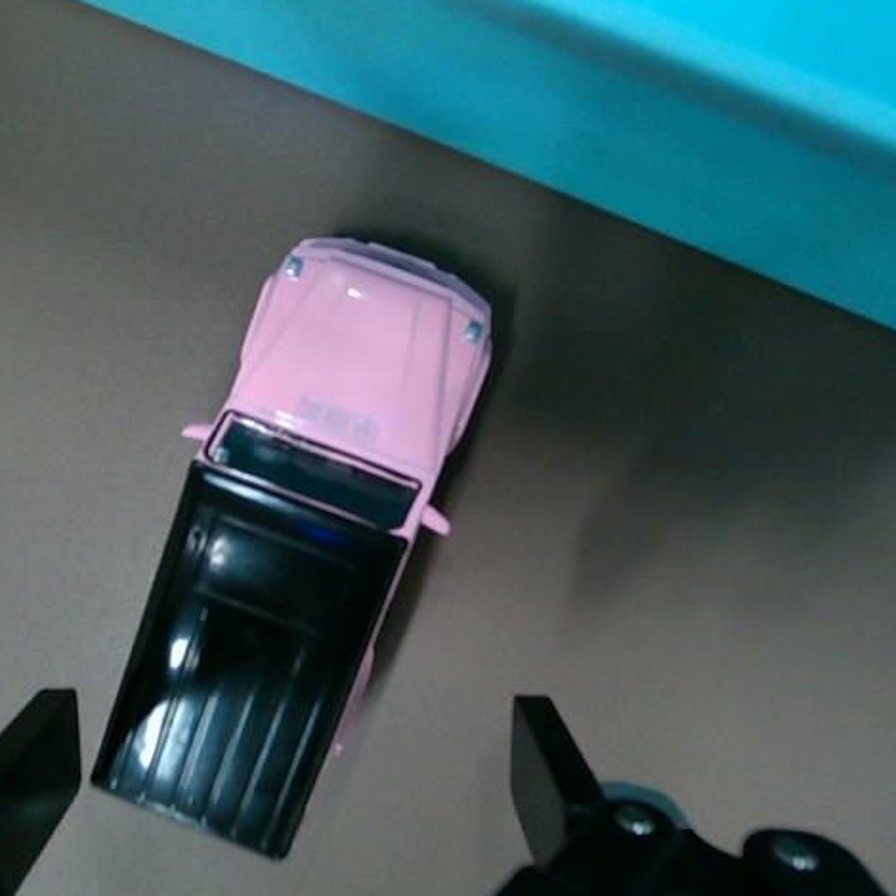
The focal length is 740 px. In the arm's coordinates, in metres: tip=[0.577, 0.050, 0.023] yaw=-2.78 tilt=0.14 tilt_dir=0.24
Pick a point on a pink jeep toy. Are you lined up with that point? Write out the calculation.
Pink jeep toy: pixel (365, 360)
Spot straight below the gripper: (301, 709)
Gap right in the picture: about 0.016 m
Gap up in the picture: about 0.077 m
Picture right, in the arm's axes = (cos(yaw), sin(yaw)) = (cos(-2.78), sin(-2.78)) = (-0.935, -0.354)
Picture up, in the arm's axes = (-sin(yaw), cos(yaw)) = (0.354, -0.935)
Move = gap right * picture right + gap up * picture up = 0.016 * (-0.935, -0.354) + 0.077 * (0.354, -0.935) = (0.012, -0.078) m
Goal = tip + move = (0.577, 0.050) + (0.012, -0.078) = (0.589, -0.028) m
Distance to move = sqrt(0.012^2 + (-0.078)^2) = 0.079 m
Lined up (within 0.02 m)? 0.079 >= 0.02, so no
